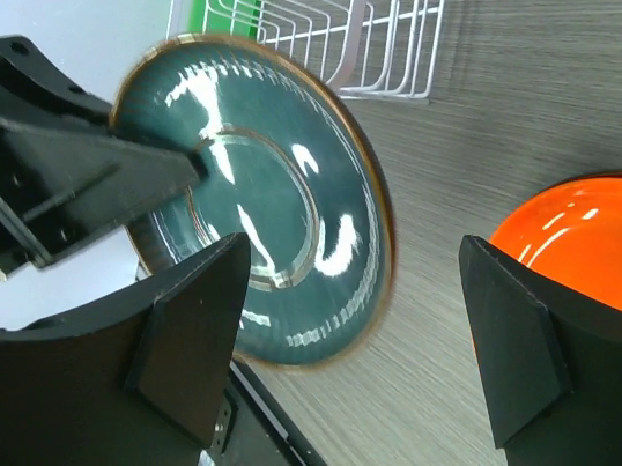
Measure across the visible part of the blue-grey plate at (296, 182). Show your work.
True size ≈ 13.1 cm
Opposite edges: (130, 74), (379, 316)
Size in pixels = √((379 - 130)² + (316 - 74)²) = 347 px
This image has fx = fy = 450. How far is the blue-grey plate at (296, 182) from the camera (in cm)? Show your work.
Distance = focal length × true size / size in pixels = 450 × 13.1 / 347 = 17.0 cm
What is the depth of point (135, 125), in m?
0.189
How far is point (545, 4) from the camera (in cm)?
28.7
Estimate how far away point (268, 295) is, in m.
0.185
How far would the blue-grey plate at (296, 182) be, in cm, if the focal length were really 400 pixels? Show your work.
Distance = focal length × true size / size in pixels = 400 × 13.1 / 347 = 15.1 cm
